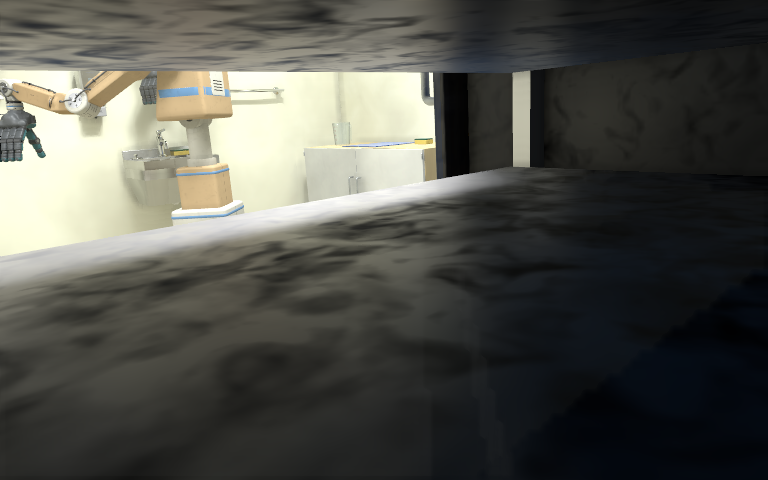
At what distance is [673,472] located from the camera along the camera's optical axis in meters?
0.085

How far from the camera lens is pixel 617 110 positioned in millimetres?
476

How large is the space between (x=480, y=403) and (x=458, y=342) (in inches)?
1.17

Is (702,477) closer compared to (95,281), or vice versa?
(702,477)

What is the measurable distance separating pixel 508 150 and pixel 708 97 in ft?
0.641

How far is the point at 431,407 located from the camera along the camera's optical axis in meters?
0.107

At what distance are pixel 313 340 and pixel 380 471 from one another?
5.9cm

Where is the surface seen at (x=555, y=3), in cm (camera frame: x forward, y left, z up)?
(17.5, -5.6, 7.7)

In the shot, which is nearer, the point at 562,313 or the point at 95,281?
the point at 562,313

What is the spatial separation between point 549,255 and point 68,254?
0.228 meters

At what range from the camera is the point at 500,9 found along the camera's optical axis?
0.588ft

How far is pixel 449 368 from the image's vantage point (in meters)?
0.123

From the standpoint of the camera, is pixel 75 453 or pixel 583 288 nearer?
pixel 75 453

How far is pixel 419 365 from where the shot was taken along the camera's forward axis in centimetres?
12.6

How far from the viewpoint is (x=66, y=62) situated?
0.245 metres

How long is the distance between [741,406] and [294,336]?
0.103 m

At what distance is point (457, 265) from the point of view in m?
0.205

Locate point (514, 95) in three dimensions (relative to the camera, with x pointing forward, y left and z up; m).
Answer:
(0.524, -0.128, 0.142)

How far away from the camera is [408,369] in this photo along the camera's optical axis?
12.4 centimetres

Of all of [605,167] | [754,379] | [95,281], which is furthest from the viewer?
[605,167]

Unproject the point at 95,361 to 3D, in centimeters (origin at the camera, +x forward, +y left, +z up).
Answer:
(13.9, 7.5, -3.2)

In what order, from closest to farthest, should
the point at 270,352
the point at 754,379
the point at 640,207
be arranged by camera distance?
the point at 754,379 → the point at 270,352 → the point at 640,207

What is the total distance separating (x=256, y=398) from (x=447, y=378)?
0.042 metres
